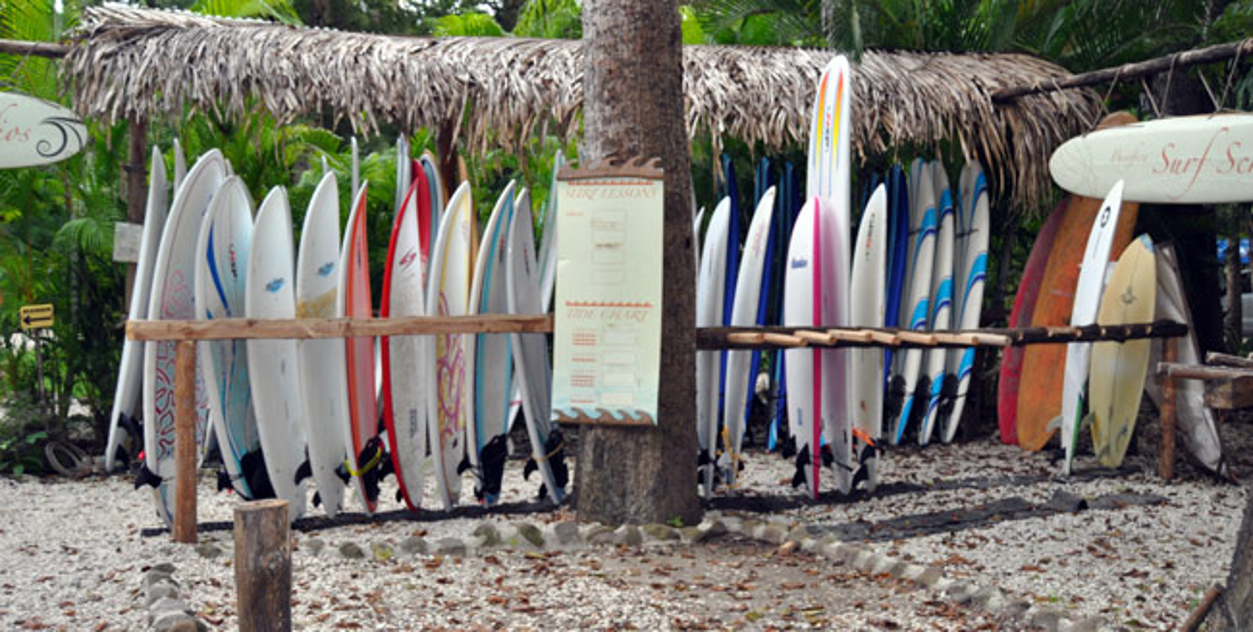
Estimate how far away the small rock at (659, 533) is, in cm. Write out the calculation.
Opposite edges: (642, 532), (678, 534)
Actual span ≈ 12.9 cm
Span in pixels = √((678 - 642)² + (534 - 532)²) = 36 px
Focal length ≈ 1140 px
Distance from the camera = focal length · actual span / span in pixels = 1140 · 12.9 / 36 = 408.5 cm
